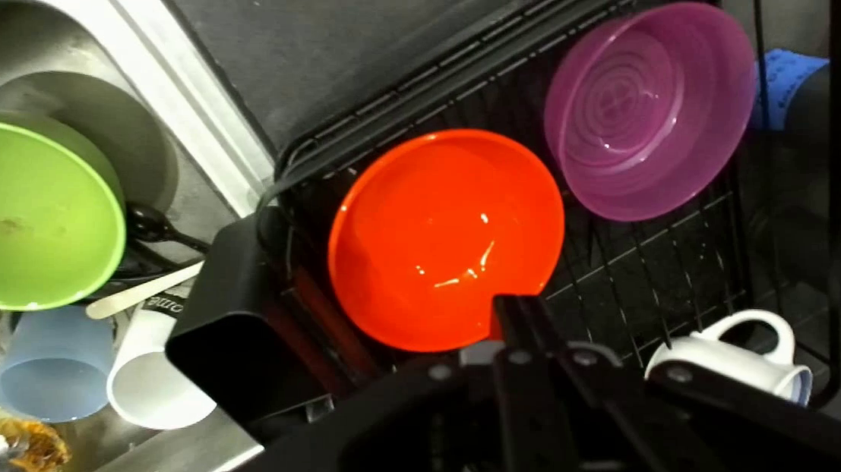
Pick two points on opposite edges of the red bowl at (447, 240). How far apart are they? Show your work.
Real size ≈ 14.0 cm
Edges: (351, 320), (536, 157)
Size in pixels = √((536 - 351)² + (320 - 157)²) = 247 px
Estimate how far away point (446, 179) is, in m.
0.343
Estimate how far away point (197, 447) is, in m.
0.541
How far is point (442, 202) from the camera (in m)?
0.354
